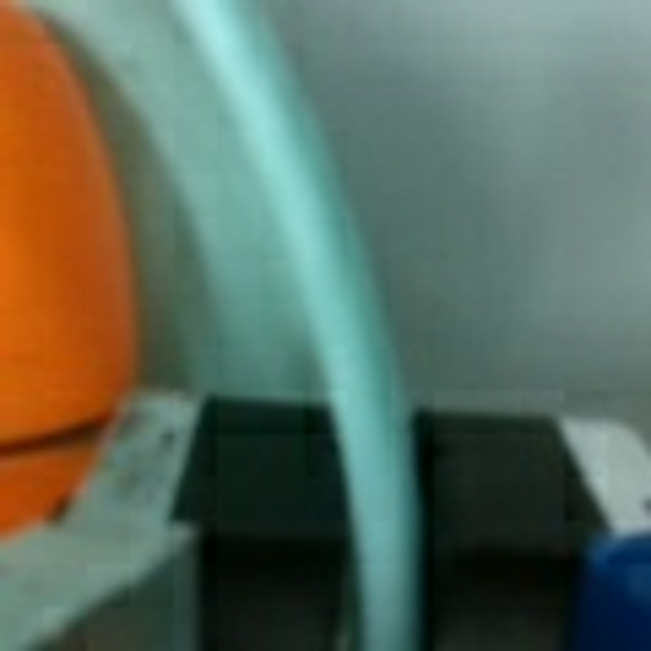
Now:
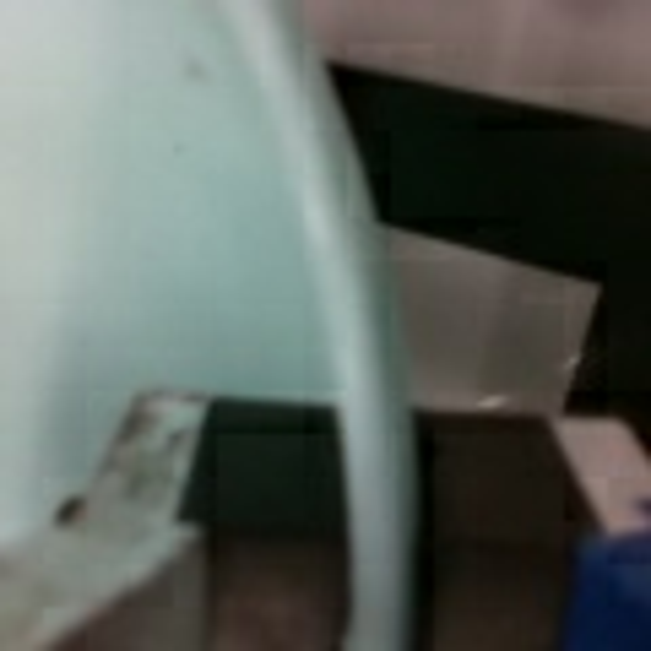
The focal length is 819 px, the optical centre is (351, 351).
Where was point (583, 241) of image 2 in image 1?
out of view
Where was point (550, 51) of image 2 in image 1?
out of view
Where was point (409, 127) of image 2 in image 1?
out of view
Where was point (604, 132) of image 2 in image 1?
out of view
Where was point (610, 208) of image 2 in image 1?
out of view
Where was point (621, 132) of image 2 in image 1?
out of view
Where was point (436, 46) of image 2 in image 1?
out of view
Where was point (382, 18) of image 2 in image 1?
out of view
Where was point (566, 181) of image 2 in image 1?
out of view
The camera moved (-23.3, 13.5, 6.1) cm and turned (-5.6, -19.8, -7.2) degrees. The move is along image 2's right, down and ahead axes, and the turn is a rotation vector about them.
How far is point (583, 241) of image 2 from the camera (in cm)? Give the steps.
Match in image 1: out of view, so can't triangulate
Estimated depth ≈ 12.4 cm
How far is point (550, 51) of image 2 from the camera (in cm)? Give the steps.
Match in image 1: out of view, so can't triangulate
Estimated depth ≈ 16.2 cm
